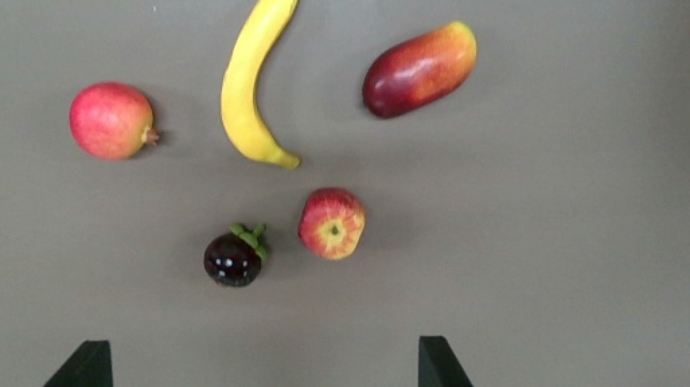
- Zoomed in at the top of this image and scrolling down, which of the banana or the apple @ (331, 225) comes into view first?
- The banana.
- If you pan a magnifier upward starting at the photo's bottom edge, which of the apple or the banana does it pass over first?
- The apple.
